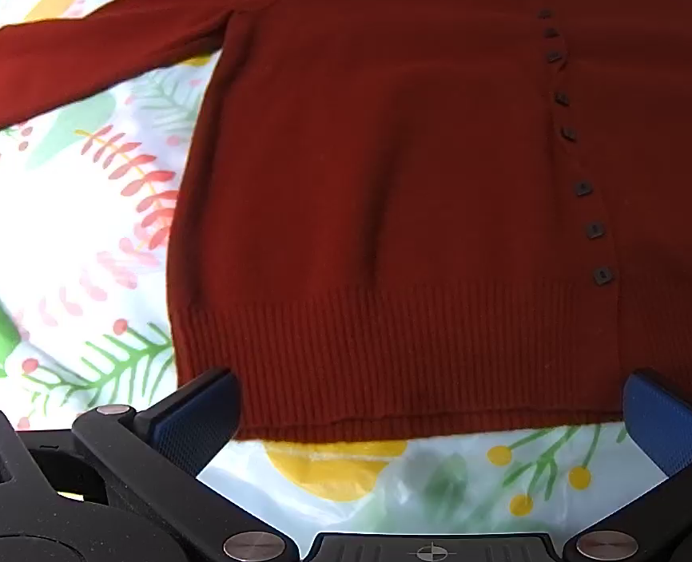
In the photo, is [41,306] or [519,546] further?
[41,306]

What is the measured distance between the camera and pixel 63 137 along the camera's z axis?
0.391 m

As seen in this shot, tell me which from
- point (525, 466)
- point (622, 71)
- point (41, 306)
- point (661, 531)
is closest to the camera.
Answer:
point (661, 531)

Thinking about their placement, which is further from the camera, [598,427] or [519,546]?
[598,427]

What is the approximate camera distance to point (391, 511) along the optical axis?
241 mm

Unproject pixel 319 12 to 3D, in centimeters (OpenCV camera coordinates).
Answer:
(-2.5, -20.1, 42.0)

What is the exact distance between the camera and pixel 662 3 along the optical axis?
399 millimetres

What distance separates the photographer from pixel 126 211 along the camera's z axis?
346 mm

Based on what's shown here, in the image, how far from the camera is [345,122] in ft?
1.163

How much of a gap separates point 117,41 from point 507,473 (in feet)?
1.354

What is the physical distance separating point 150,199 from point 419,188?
0.528ft

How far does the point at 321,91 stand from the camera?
0.373 m

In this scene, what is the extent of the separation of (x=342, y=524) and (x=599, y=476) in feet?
0.373

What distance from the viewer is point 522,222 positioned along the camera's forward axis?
12.04 inches

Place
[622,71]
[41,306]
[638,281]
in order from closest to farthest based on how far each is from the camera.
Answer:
1. [638,281]
2. [41,306]
3. [622,71]

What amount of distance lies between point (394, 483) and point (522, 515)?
5.7 centimetres

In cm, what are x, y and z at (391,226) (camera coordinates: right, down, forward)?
(2.4, -2.9, 31.4)

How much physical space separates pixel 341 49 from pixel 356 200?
0.447ft

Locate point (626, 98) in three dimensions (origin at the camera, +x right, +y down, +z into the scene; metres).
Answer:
(0.181, -0.118, 0.347)

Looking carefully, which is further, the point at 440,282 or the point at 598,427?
the point at 440,282

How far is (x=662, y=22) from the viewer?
15.12 inches

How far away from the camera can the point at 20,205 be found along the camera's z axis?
0.362 m

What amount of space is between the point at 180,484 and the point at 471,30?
1.278 ft
